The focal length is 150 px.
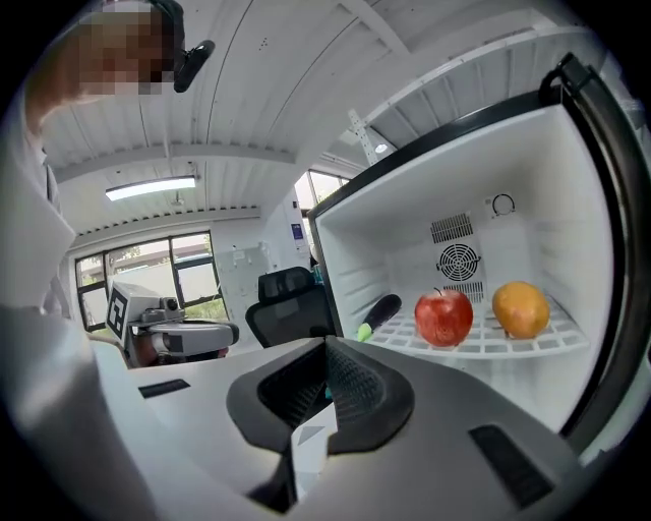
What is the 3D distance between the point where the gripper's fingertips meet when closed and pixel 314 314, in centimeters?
82.4

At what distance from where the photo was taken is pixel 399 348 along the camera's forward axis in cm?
19.7

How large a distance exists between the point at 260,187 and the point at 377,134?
2.59 m

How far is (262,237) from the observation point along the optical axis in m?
3.46

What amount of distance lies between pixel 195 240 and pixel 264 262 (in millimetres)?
1691

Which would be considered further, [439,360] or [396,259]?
[396,259]

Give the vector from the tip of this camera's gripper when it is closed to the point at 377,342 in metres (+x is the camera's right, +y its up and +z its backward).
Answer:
(0.094, -0.085, -0.126)

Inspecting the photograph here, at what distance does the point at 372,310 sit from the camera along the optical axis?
0.976 feet

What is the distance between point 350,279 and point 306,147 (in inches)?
89.28

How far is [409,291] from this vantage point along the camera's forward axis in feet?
1.18

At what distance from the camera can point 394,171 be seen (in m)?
0.16

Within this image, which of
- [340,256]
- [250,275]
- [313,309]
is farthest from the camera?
[250,275]

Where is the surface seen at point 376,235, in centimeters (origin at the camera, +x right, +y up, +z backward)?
(13.1, 6.3, -38.3)

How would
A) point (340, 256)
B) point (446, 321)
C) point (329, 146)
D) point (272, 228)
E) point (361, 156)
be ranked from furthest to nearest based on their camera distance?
point (361, 156) > point (272, 228) > point (329, 146) > point (340, 256) > point (446, 321)

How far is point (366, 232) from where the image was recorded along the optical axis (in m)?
0.36

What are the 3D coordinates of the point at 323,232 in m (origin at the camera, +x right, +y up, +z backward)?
(-0.004, 0.051, -0.280)

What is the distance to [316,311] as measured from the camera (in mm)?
893

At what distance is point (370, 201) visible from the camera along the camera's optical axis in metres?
0.23

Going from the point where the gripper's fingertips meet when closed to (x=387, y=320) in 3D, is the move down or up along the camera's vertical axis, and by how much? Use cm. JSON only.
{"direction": "down", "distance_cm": 7.2}

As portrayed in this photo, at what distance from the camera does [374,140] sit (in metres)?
0.76

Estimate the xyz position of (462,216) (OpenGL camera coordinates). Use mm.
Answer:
(282, 91, -251)

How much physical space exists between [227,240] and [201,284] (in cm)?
109.6

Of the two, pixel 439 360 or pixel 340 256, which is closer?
pixel 439 360

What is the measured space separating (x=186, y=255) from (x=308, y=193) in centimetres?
359.5

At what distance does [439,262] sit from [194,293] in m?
3.87

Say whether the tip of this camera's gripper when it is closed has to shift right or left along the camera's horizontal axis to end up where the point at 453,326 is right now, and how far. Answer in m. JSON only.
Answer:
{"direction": "right", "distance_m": 0.158}

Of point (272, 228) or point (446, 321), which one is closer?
point (446, 321)
